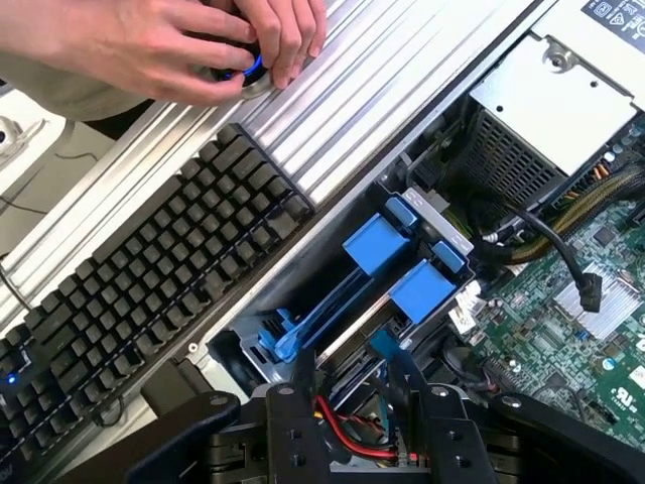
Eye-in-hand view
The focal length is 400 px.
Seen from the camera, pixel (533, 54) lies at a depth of 7.5 inches.
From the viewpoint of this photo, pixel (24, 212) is 25.7 inches away.
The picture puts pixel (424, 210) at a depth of 7.9 inches.
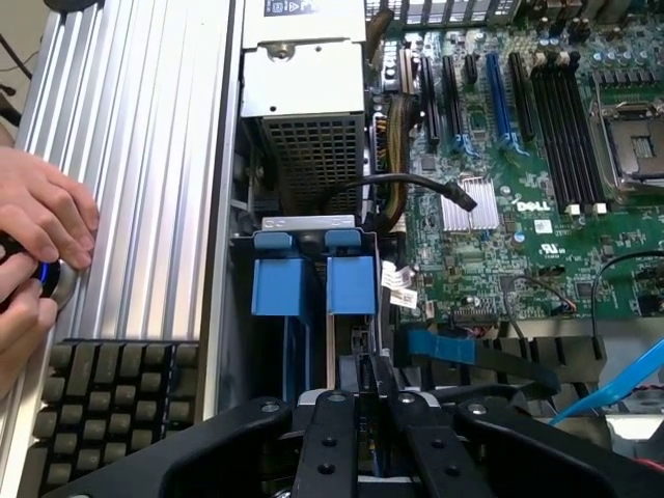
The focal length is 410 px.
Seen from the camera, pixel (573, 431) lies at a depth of 8.2 inches.
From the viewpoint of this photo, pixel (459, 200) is 10.7 inches away.
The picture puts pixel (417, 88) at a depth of 14.5 inches.
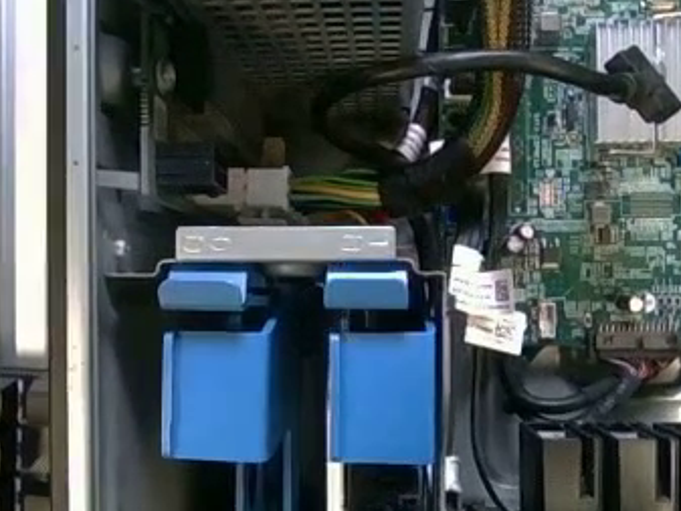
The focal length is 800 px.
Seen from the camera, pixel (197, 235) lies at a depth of 6.3 inches.
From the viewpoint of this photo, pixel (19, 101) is 13.1 inches away.
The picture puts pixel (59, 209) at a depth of 6.0 inches.
